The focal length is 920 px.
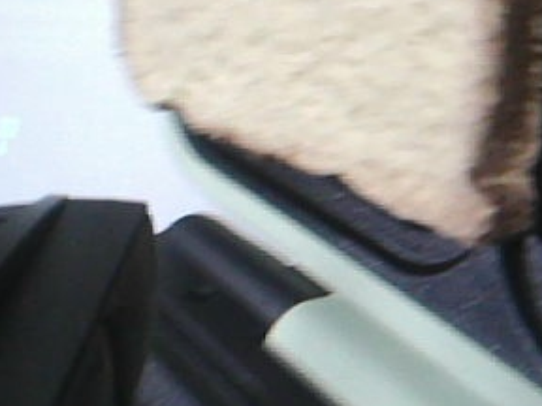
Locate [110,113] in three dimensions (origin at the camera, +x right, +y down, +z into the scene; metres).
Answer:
(-0.071, -0.040, 0.421)

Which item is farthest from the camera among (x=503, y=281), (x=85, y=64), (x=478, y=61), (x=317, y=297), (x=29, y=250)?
(x=85, y=64)

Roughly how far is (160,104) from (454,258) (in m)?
0.094

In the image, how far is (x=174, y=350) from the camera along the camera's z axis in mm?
202

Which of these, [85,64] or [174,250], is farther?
[85,64]

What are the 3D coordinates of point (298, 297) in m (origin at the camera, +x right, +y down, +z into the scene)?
(0.006, 0.021, 0.210)

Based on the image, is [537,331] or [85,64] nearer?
[537,331]

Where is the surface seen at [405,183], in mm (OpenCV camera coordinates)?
(24, -3, 167)

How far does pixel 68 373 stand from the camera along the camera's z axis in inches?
3.37

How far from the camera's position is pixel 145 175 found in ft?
1.305

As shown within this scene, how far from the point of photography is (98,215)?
4.37 inches

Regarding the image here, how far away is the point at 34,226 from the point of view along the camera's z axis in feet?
0.346

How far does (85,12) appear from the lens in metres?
0.439

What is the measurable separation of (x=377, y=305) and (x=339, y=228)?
0.020 metres

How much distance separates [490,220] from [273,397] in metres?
0.059

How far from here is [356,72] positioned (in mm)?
176

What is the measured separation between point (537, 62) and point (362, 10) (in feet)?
0.118

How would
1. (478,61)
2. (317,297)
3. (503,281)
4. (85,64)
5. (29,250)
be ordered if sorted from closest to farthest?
(29,250), (478,61), (503,281), (317,297), (85,64)

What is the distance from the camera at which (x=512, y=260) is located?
0.170 m

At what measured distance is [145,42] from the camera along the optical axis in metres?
0.243

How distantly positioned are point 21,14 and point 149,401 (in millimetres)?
355

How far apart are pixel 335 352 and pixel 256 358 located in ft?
0.054

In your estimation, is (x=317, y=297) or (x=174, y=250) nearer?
(x=317, y=297)
